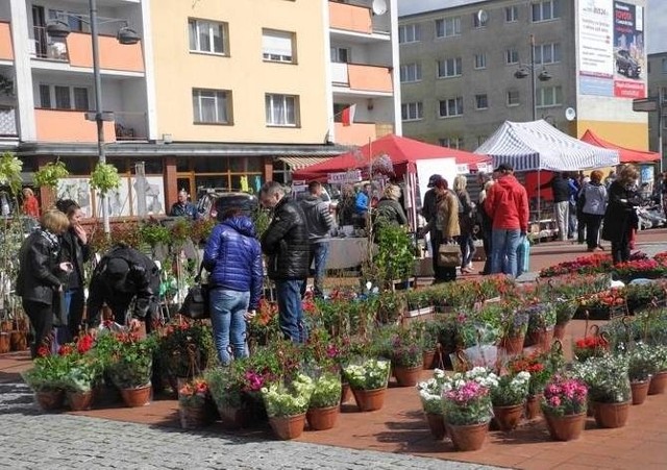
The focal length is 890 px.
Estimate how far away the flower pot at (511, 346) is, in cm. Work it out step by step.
Edge pixels: (501, 344), (524, 344)
Physical span ≈ 21.4 cm
Apparent span = 524 - 501 = 23 px
Distance from the camera = focal length × physical span / apparent span = 890 × 21.4 / 23 = 828.1 cm
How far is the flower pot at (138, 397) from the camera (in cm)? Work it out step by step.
Edge pixels: (120, 392), (151, 392)
Physical span ≈ 26.7 cm
Apparent span = 151 - 120 = 31 px
Distance from the camera = focal length × physical span / apparent span = 890 × 26.7 / 31 = 766.5 cm
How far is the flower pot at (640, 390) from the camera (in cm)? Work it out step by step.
Edge pixels: (640, 380), (640, 404)
Physical span ≈ 17.9 cm
Apparent span = 404 - 380 = 24 px
Distance from the camera = focal length × physical span / apparent span = 890 × 17.9 / 24 = 663.8 cm
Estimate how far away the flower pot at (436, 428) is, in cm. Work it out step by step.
Edge pixels: (433, 413), (440, 440)
Physical span ≈ 19.0 cm
Apparent span = √((440 - 433)² + (440 - 413)²) = 28 px
Distance from the camera = focal length × physical span / apparent span = 890 × 19.0 / 28 = 603.9 cm
